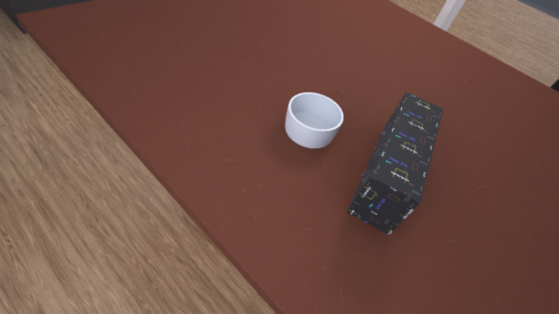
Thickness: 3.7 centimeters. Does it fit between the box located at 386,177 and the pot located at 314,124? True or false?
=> True
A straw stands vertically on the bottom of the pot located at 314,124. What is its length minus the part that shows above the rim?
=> About 4.8 centimeters
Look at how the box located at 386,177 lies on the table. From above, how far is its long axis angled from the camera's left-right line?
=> About 62°
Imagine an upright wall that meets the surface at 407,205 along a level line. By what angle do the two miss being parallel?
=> About 0°
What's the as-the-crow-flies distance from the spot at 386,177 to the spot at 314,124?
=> About 23.2 centimeters
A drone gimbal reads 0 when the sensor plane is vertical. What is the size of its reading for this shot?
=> About 49°
